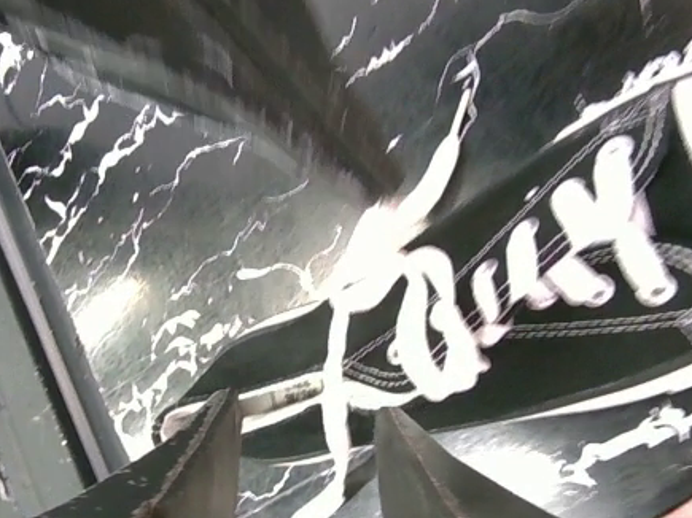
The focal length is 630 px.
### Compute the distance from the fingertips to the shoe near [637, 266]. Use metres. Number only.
0.11

